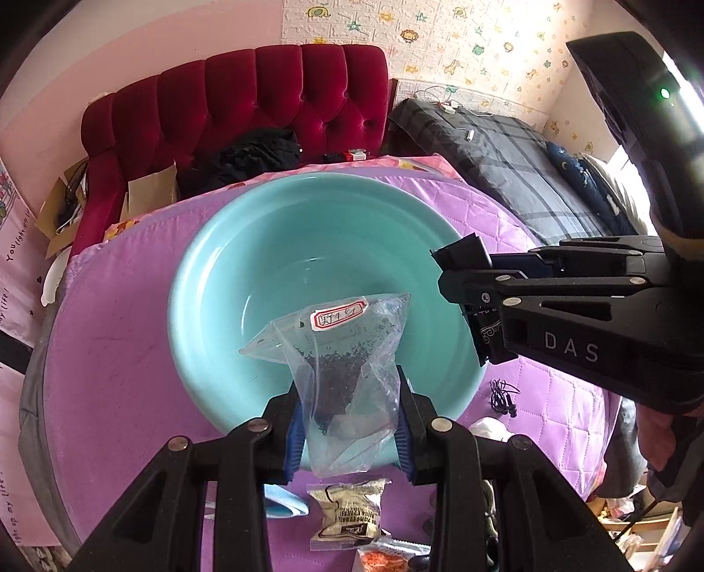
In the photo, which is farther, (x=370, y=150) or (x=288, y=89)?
(x=370, y=150)

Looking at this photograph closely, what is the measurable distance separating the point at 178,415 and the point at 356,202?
29.5cm

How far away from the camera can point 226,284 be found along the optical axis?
0.809ft

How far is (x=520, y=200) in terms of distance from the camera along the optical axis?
809 millimetres

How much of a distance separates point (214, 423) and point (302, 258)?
0.680 ft

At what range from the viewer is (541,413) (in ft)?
0.845

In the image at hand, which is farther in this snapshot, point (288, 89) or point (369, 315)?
point (288, 89)

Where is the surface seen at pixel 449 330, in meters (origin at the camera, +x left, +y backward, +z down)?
(-0.096, -0.241, 0.024)

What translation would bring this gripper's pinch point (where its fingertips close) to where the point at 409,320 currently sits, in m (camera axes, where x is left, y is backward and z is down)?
(-0.070, -0.163, -0.018)

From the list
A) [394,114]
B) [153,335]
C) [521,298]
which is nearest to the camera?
[521,298]

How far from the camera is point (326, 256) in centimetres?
31.3

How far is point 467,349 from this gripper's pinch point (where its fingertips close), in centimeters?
12.5

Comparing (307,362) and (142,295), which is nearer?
(307,362)

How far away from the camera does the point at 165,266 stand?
29.5cm

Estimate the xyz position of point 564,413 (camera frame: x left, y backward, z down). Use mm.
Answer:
(-296, -256, 148)

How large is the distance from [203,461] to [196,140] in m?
1.051

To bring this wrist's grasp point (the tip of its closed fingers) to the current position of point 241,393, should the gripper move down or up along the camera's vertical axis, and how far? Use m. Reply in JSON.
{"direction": "down", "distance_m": 0.037}

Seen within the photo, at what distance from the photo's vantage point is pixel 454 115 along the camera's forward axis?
40.28 inches

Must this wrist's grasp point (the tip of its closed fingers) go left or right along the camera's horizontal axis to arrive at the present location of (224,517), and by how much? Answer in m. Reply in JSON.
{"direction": "left", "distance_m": 0.026}

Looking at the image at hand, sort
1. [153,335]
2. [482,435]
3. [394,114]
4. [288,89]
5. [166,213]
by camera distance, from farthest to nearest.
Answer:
1. [394,114]
2. [288,89]
3. [166,213]
4. [153,335]
5. [482,435]

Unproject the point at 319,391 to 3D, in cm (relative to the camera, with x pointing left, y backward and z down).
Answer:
(1.0, -9.8, 3.3)

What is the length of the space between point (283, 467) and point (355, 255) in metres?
0.273

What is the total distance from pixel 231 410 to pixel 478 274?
17.2cm

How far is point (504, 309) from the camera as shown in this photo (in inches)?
3.23

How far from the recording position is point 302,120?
85.2 cm

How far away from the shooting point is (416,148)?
108.8 centimetres

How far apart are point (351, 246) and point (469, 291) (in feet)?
0.668
